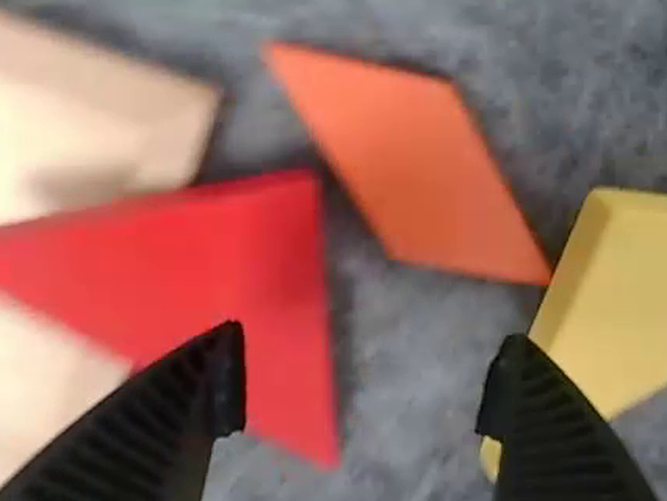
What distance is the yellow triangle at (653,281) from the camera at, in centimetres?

It's 14.6 cm away.

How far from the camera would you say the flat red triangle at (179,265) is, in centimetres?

I'd say 13.7 cm.

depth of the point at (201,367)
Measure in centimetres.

It's about 11.2 cm away.

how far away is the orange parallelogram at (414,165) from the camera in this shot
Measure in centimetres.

The camera is 14.3 cm from the orange parallelogram at (414,165).

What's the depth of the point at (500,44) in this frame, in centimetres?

14.5 cm or so.

